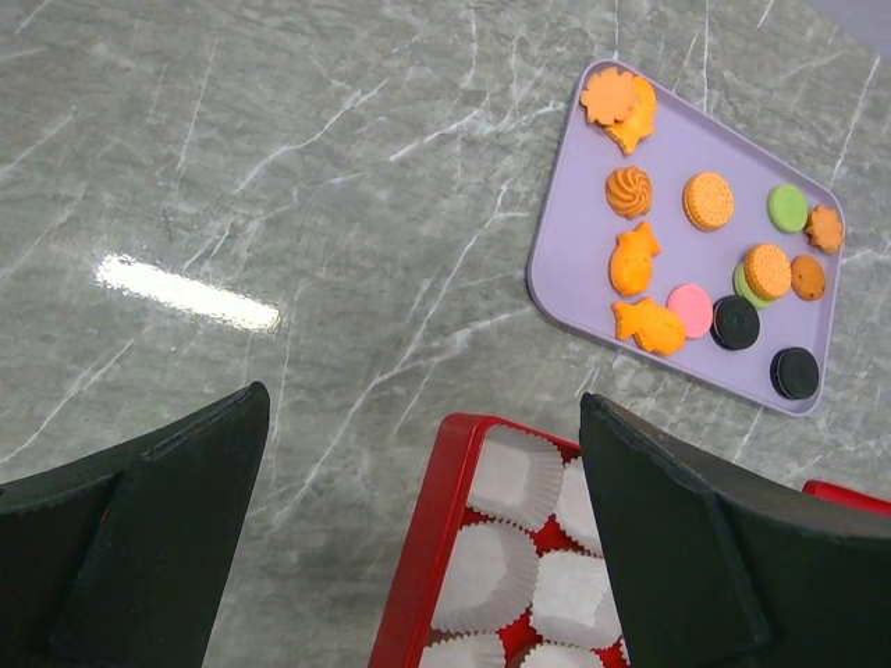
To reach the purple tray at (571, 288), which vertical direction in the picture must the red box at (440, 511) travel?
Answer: up
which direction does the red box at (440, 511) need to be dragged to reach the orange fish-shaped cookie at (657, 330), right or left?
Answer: right
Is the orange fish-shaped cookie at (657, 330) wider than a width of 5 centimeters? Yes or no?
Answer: no
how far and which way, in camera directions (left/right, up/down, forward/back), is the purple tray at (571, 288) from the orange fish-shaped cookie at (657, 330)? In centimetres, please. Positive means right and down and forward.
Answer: (-6.7, -3.1, -0.6)
